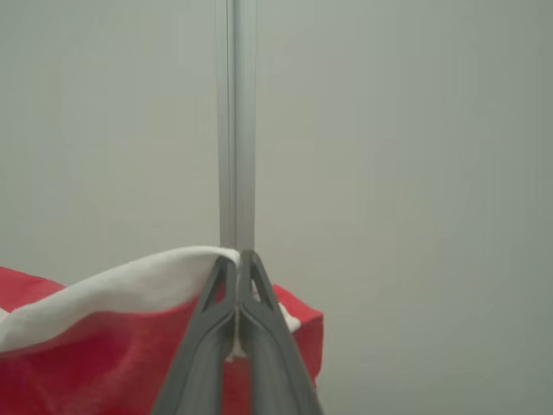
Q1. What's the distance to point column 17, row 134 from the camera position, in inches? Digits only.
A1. 20.8

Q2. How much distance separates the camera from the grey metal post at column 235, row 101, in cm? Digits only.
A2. 51.6

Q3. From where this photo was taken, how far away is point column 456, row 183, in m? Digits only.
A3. 0.465

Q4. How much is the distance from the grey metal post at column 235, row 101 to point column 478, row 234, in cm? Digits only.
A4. 40.0

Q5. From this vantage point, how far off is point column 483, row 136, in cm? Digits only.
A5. 45.3

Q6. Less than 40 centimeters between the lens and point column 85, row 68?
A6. nope

